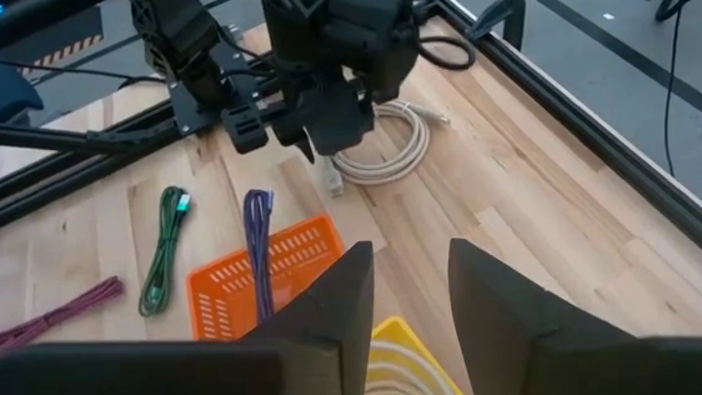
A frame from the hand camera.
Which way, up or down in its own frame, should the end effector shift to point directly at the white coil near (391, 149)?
You'd move down.
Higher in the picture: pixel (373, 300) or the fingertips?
The fingertips are higher in the picture.
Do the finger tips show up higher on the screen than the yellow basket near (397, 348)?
Yes.
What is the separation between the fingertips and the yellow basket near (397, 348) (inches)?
I'd put it at 9.5 inches.
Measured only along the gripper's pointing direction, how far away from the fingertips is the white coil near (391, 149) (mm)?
Roughly 399 millimetres ahead of the tips.
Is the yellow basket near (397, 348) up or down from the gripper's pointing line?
It's down in the gripper's frame.
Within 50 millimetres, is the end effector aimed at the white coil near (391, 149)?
No
